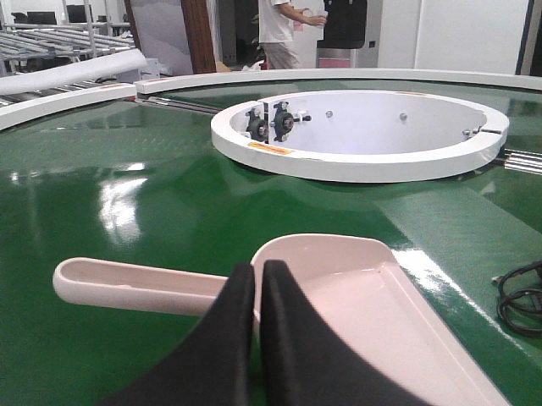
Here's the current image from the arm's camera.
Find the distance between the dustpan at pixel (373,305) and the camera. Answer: 0.364 metres
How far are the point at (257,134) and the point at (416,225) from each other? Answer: 0.554 metres
